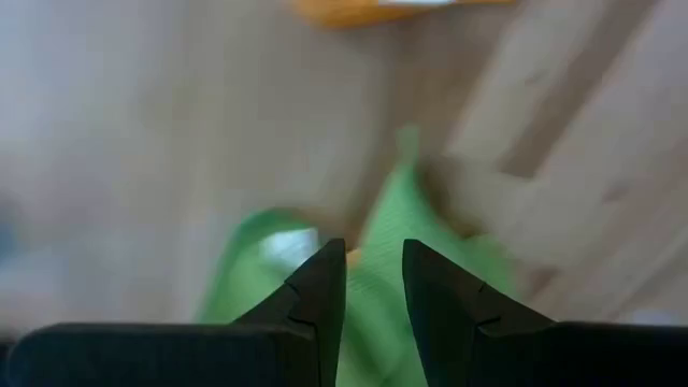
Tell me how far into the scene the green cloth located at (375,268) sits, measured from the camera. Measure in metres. 0.164 metres
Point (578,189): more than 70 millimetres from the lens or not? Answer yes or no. yes
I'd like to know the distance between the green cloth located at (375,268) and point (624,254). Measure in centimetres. 12.7 centimetres
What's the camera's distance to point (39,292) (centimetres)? 20.3 centimetres
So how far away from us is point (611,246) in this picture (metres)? 0.172 metres
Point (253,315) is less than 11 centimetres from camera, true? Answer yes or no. yes
